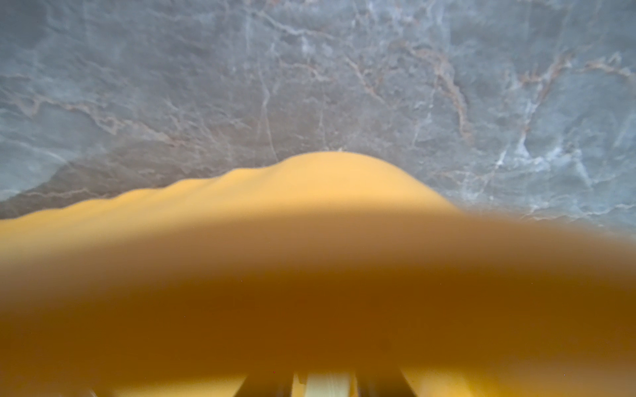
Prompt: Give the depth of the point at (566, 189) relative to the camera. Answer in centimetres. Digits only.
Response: 7.7

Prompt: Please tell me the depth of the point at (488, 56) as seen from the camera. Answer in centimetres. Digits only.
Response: 6.2

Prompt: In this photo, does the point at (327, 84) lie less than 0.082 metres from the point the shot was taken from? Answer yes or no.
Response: yes

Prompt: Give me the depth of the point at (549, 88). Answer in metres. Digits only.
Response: 0.065

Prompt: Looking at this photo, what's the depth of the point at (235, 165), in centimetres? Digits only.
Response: 7.3

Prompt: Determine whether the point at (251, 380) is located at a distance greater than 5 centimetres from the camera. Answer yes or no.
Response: yes

